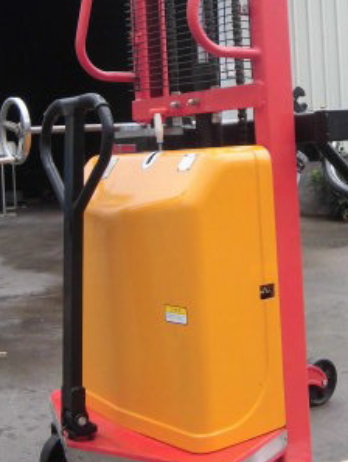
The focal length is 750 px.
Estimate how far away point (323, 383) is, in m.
2.720
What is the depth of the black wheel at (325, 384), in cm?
274.3
